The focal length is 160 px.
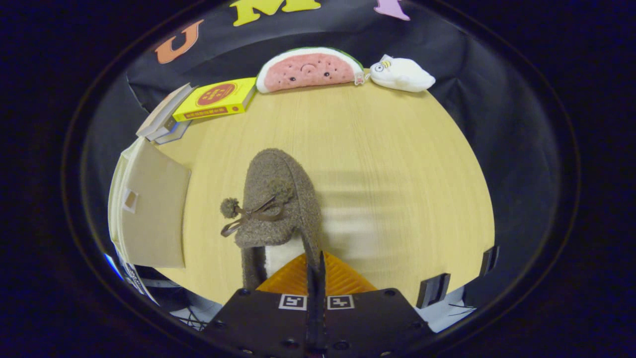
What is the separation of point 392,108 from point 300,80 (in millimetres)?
260

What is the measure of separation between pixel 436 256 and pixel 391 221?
0.120 meters

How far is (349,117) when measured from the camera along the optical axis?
0.335 metres

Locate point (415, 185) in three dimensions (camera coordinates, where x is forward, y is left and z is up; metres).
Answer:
(0.256, -0.167, -0.007)

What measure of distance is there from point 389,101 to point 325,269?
1.491 feet

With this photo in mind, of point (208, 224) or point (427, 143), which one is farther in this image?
point (427, 143)

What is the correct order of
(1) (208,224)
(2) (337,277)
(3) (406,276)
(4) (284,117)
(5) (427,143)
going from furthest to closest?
(4) (284,117) → (5) (427,143) → (1) (208,224) → (3) (406,276) → (2) (337,277)

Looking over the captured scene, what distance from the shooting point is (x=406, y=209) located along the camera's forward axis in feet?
0.771

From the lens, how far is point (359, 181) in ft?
0.852

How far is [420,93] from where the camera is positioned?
0.399 metres

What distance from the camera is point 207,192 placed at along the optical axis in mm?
255

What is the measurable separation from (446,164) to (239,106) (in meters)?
0.534

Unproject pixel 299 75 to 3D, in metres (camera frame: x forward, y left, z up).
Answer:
(0.328, 0.061, 0.319)

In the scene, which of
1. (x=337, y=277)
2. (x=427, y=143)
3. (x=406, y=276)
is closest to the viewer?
(x=337, y=277)

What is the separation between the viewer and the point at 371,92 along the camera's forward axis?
379 millimetres

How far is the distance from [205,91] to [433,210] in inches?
28.83

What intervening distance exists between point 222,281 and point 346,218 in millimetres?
250

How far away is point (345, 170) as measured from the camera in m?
0.270

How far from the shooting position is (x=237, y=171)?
27.4 cm

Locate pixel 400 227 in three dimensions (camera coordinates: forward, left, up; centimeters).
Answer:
(22.0, -12.1, -8.3)

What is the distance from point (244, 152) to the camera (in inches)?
11.58

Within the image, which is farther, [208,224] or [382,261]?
[208,224]

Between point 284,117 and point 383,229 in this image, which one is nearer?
point 383,229
